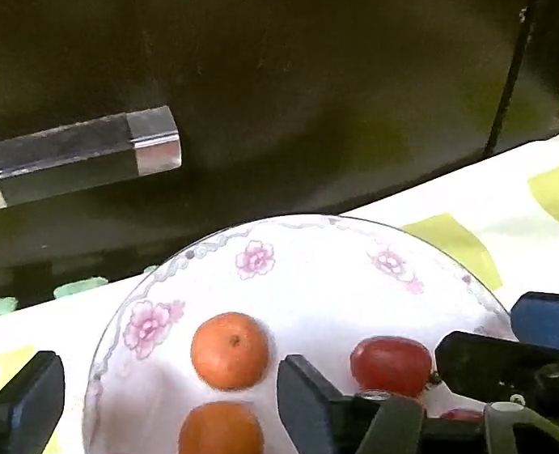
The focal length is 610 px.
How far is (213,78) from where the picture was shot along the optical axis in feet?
0.786

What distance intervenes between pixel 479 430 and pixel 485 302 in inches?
6.88

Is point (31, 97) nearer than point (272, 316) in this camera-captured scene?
Yes

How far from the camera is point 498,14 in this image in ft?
0.888

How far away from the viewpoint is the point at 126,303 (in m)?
0.246

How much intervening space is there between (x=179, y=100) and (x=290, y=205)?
0.092 m

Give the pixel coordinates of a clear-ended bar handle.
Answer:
(64, 159)

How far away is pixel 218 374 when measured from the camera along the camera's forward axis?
240 millimetres

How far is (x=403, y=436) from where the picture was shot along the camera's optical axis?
0.305 ft

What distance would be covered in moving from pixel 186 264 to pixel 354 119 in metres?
0.104

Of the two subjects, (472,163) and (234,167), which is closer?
(234,167)

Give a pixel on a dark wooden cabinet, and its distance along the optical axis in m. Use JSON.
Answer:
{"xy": [95, 3], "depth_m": 0.196}

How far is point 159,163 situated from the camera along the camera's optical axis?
0.237 meters

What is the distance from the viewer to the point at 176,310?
0.262 m

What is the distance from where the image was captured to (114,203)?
0.871 ft

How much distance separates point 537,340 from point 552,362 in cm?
4.8

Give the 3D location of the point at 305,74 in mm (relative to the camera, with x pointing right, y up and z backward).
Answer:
(12, 65, -255)

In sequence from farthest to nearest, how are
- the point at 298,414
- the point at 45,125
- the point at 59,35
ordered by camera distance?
the point at 45,125
the point at 59,35
the point at 298,414

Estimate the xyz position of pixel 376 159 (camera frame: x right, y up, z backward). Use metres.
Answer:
(0.051, 0.035, -0.311)
